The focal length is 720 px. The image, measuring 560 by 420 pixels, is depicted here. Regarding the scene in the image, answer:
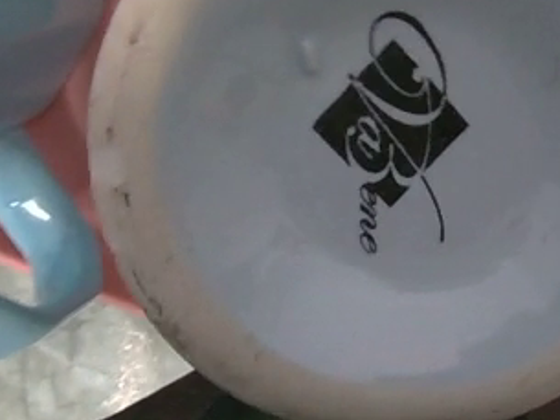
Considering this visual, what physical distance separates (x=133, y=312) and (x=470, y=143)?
0.414 ft

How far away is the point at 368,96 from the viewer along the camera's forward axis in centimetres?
8.0

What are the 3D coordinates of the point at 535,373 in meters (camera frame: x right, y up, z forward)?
(0.029, -0.019, 0.079)

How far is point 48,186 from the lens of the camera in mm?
158

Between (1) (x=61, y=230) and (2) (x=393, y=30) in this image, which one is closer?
(2) (x=393, y=30)

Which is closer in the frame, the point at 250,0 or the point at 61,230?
the point at 250,0

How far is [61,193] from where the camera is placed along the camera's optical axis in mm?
160

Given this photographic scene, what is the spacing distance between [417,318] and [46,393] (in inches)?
5.48

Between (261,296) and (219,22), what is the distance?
0.030 metres

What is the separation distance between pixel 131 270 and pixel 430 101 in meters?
0.038

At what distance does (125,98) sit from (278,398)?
0.037 meters

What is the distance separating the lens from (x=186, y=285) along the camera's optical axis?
8.3 centimetres

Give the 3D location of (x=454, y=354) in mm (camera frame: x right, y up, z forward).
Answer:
(20, -17, 80)

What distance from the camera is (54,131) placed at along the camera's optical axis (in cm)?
17.2

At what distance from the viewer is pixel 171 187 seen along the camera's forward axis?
8.2cm

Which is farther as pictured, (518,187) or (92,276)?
(92,276)

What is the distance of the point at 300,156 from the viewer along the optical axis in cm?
8.2

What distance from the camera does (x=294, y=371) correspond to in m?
0.083

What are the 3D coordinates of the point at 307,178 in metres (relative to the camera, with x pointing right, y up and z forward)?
(0.003, 0.004, 0.083)

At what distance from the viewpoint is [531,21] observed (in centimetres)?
7.5

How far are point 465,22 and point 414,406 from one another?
0.142 ft
